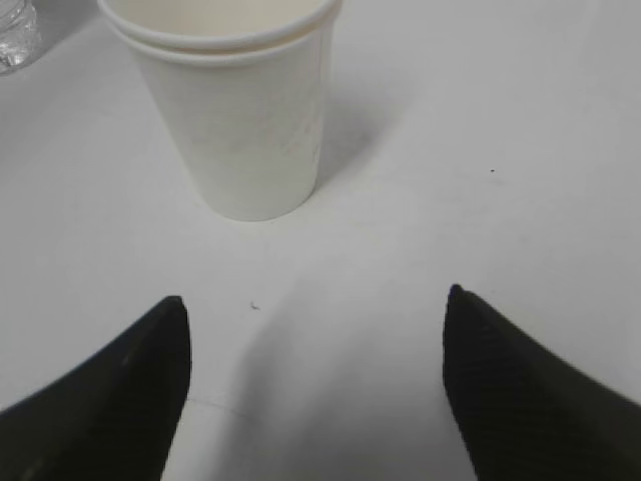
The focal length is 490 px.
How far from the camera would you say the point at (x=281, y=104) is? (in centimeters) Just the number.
15.7

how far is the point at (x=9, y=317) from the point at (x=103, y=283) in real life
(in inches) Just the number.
1.3

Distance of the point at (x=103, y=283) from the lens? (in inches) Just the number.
7.5

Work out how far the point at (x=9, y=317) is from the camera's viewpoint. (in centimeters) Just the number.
18.2

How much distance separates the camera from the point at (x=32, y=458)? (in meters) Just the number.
0.062

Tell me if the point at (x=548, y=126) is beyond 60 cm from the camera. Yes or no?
No

